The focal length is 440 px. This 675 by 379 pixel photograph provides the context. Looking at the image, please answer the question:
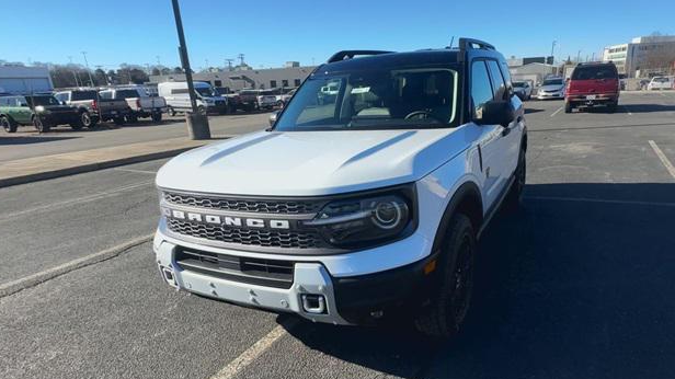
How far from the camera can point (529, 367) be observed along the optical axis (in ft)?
8.54

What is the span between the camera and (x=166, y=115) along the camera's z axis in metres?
36.2

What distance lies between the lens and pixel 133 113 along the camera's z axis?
27025 mm

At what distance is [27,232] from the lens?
19.2 ft

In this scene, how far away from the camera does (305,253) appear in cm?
229

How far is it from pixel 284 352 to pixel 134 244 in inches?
119

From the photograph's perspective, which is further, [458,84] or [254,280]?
[458,84]

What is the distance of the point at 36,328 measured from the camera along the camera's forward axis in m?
3.39

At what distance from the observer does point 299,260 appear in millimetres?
2290

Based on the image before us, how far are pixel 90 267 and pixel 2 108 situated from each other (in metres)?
25.7

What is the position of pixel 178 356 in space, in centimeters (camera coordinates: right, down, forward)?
(-106, 111, 291)

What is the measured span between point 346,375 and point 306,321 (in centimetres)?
72

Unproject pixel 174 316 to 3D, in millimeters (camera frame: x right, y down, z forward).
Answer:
(-1277, 993, 3440)

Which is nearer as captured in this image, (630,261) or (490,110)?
(490,110)

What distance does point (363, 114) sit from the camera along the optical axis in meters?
3.68

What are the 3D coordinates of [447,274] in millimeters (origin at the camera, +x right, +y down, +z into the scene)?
(639, 492, 2522)

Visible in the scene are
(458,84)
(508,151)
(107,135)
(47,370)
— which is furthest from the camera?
(107,135)

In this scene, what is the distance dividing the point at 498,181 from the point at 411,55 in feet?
4.63

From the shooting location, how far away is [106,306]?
367cm

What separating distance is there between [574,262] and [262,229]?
3.11m

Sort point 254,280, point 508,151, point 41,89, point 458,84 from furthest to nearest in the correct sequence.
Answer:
point 41,89
point 508,151
point 458,84
point 254,280

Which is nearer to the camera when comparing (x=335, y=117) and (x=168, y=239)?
(x=168, y=239)

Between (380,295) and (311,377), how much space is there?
2.68ft
